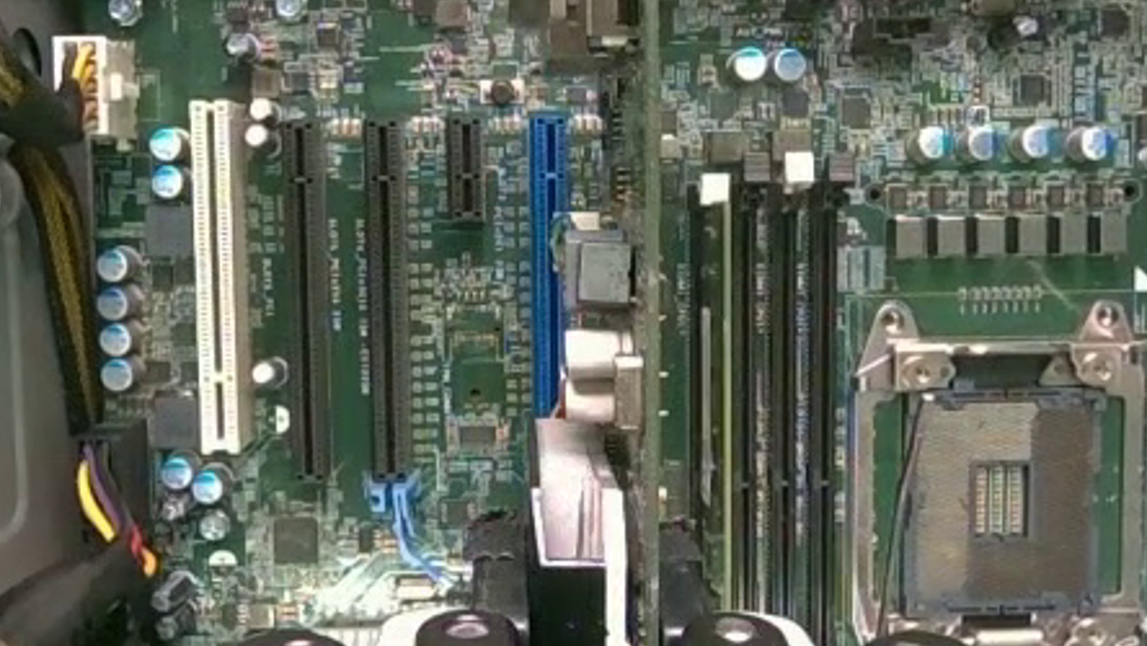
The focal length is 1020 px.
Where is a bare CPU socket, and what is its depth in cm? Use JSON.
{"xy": [990, 489], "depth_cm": 26.2}
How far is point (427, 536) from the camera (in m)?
0.261
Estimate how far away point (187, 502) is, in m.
0.254
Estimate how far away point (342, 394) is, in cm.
25.9
